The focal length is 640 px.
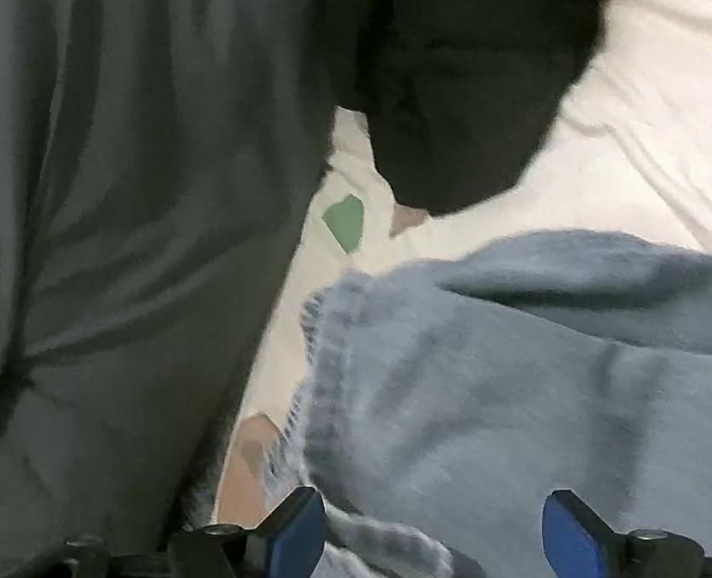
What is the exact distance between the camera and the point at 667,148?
1.021 ft

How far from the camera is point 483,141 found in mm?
389

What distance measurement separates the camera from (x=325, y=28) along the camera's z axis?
450 millimetres

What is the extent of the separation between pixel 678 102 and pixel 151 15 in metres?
0.35

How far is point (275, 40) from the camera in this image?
1.472 ft

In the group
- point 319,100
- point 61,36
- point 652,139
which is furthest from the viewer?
point 319,100

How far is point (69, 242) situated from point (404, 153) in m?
0.24

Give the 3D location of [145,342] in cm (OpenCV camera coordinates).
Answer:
(-15.9, 3.7, 46.2)

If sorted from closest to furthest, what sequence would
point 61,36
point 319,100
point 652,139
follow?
point 652,139, point 61,36, point 319,100

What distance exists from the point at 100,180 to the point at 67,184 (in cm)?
2.4

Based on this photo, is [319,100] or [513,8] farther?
[319,100]

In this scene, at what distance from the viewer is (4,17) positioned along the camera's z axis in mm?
377

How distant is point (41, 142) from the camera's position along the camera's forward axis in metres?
0.41

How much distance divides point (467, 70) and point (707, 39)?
0.15 m

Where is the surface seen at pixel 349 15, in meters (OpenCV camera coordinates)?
(-0.010, -0.200, 0.440)

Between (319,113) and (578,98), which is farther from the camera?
(319,113)

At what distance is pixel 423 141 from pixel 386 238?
0.235ft

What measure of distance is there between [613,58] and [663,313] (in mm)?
188

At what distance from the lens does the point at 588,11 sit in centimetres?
33.1

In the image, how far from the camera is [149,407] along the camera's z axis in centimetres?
46.3

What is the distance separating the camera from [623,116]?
0.33 metres

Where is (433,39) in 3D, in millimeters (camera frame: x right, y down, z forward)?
(46, -165, 399)

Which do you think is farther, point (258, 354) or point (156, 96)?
point (258, 354)
